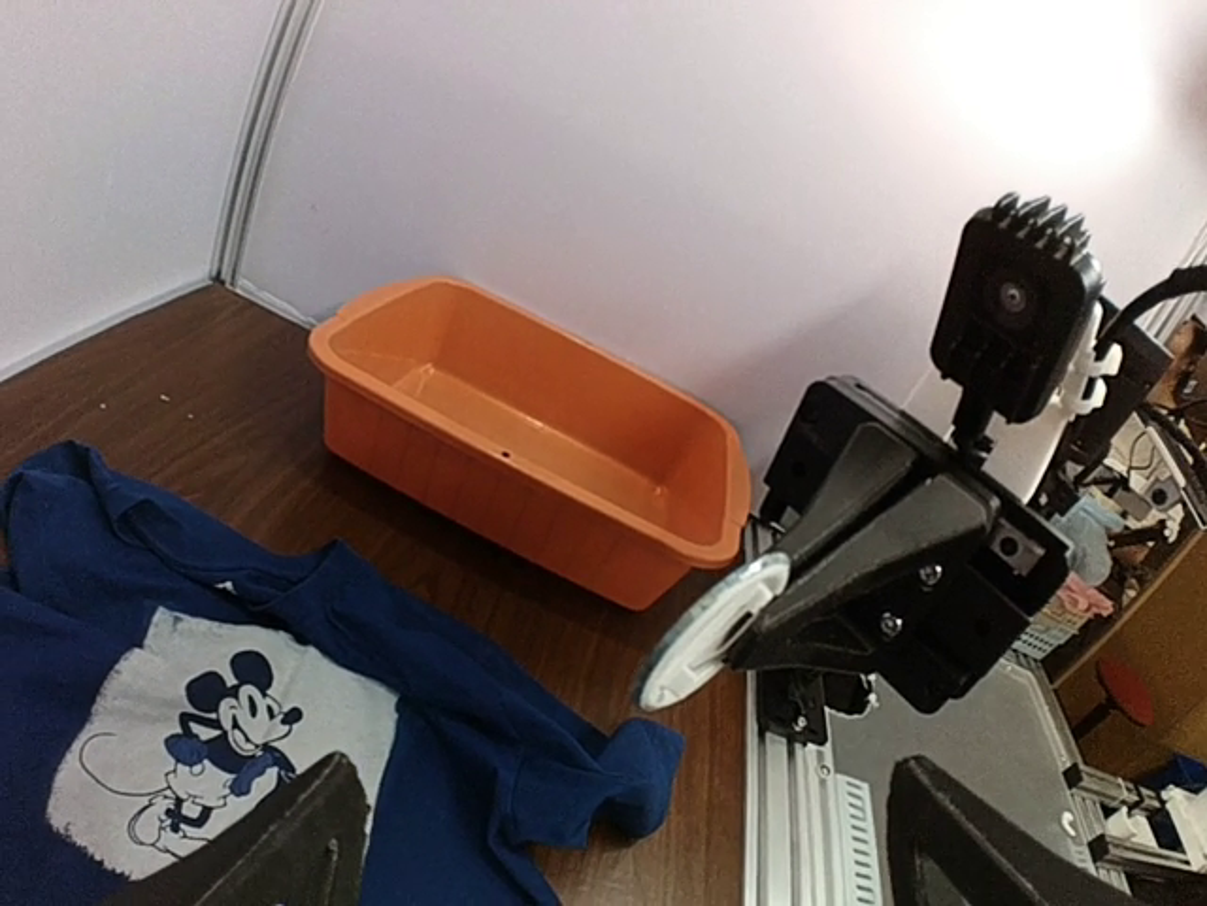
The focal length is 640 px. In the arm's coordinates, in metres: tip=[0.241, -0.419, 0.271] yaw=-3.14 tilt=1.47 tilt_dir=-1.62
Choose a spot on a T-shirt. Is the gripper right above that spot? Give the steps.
T-shirt: pixel (185, 665)
Going straight down, the gripper lands: below the picture
Offset right in the picture: about -0.168 m
Offset up in the picture: about 0.143 m
Picture right, in the arm's axes = (cos(yaw), sin(yaw)) = (cos(-3.14), sin(-3.14)) = (-1.000, -0.002)
Picture up, in the arm's axes = (-sin(yaw), cos(yaw)) = (0.002, -1.000)
Move = offset right * picture right + offset up * picture up = -0.168 * (-1.000, -0.002) + 0.143 * (0.002, -1.000) = (0.168, -0.143) m
Target = tip + move = (0.241, -0.419) + (0.168, -0.143) = (0.409, -0.562) m
Distance to move = sqrt(0.168^2 + (-0.143)^2) = 0.221 m
Lined up (within 0.02 m)? 0.221 >= 0.02, so no
